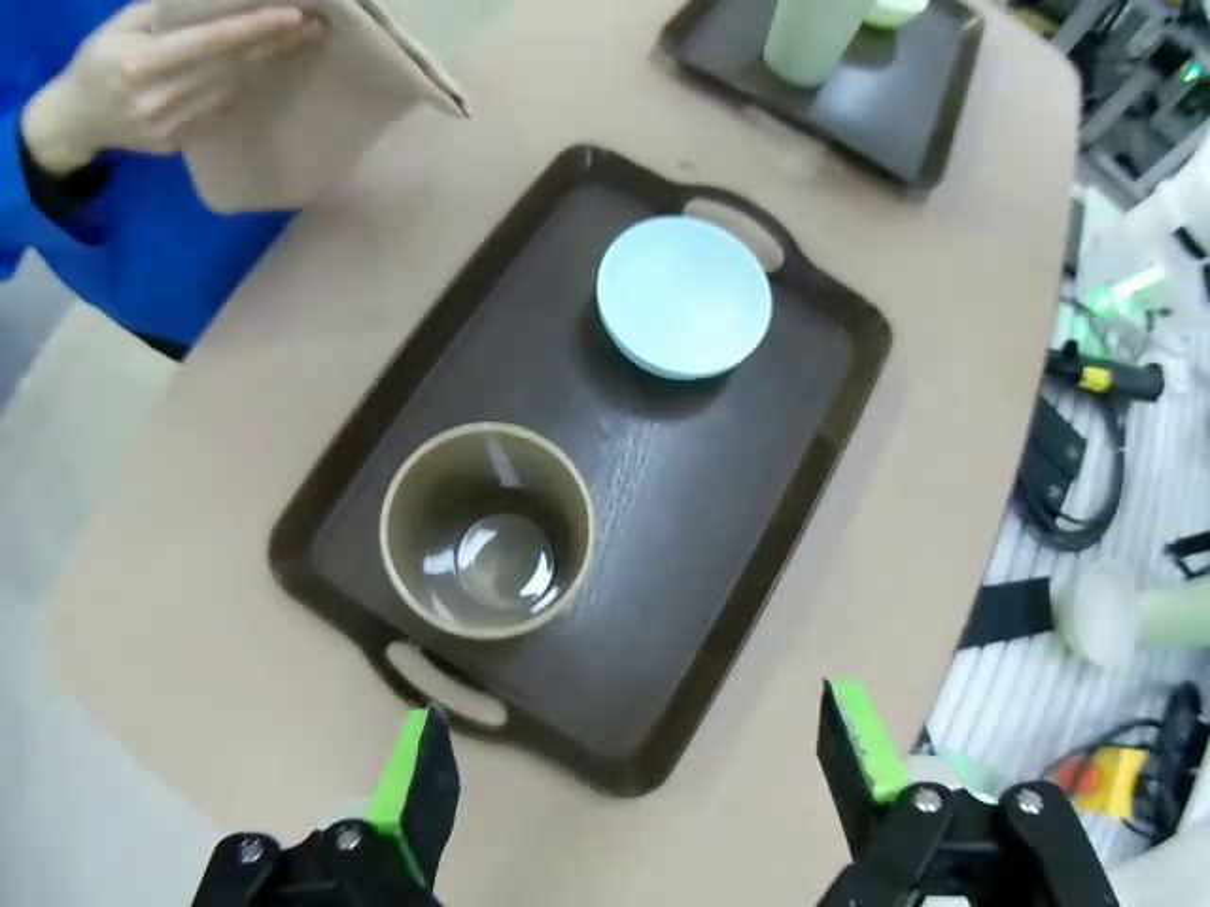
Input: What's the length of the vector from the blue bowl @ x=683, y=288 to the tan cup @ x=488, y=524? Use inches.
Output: 7.7 in
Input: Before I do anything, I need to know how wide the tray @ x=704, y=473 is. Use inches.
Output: 11.2 in
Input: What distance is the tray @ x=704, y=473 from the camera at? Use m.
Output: 0.456 m
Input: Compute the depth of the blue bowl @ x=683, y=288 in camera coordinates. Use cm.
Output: 43.1 cm
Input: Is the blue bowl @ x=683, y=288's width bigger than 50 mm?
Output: Yes
